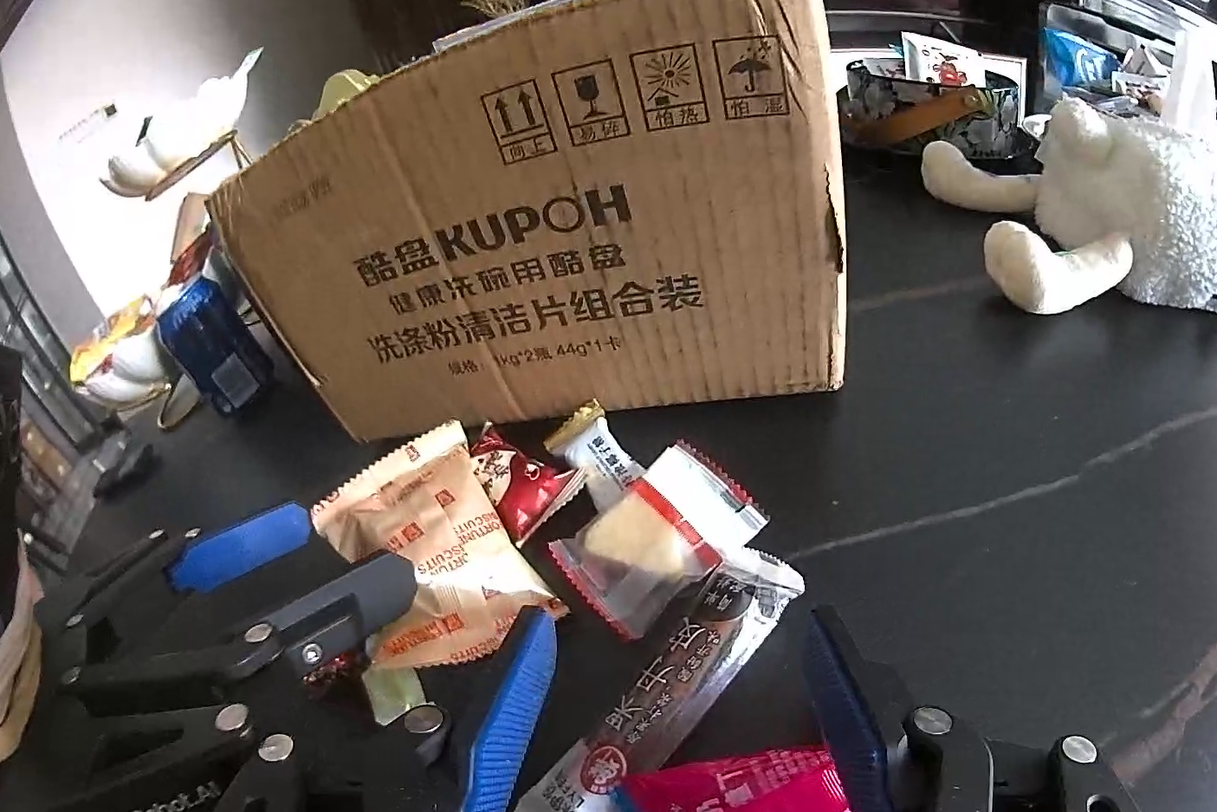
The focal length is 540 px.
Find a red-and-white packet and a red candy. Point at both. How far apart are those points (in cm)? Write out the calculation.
Red-and-white packet: at (685, 515), depth ≈ 16.9 cm
Red candy: at (527, 490), depth ≈ 18.0 cm
Difference across the image ≈ 5.5 cm
Depth difference = 18.0 - 16.9 = 1.1 cm
Straight-line distance = sqrt(difference across the image^2 + depth difference^2) = sqrt(5.5^2 + 1.1^2) = 5.6 cm
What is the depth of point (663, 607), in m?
0.16
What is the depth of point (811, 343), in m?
0.18
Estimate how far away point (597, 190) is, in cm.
13.6
